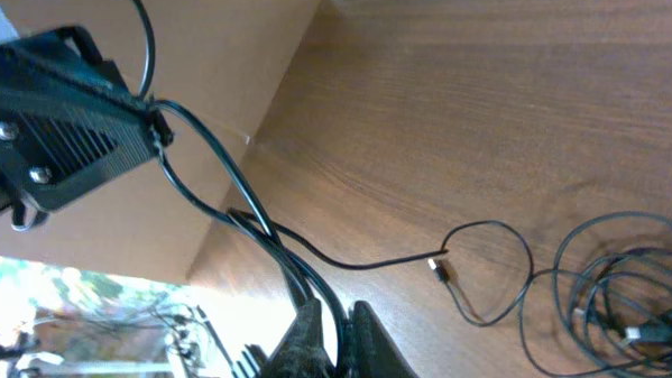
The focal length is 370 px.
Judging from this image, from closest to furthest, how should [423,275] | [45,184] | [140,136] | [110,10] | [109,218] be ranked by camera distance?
[140,136] < [45,184] < [423,275] < [110,10] < [109,218]

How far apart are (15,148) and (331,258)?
467 millimetres

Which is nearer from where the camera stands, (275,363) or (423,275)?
(275,363)

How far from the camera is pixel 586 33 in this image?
41.3 cm

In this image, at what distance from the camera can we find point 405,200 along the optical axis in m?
0.516

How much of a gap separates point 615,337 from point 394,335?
0.233 meters

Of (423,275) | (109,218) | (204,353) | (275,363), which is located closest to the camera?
(275,363)

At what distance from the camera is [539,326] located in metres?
0.354

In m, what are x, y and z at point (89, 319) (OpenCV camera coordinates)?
(-1.490, 0.787, 2.207)

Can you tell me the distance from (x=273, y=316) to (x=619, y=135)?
0.554 meters

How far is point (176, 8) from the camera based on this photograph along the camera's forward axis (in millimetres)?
722

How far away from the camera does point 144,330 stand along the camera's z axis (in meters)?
2.412

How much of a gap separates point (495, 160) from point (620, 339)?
217 mm

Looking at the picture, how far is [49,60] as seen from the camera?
0.148 meters

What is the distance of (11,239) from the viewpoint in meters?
0.680

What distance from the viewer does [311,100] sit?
0.776 metres

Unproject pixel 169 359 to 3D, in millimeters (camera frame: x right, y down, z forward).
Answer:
(-1093, 1125, 2409)

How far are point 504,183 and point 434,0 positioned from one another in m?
0.364

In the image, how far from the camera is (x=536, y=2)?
47.1cm

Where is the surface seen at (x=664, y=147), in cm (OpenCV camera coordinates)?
(30.4, -3.8, 32.9)

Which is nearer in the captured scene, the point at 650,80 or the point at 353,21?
the point at 650,80

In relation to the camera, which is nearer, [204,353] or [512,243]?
[512,243]

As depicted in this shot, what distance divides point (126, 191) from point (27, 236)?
0.183 meters
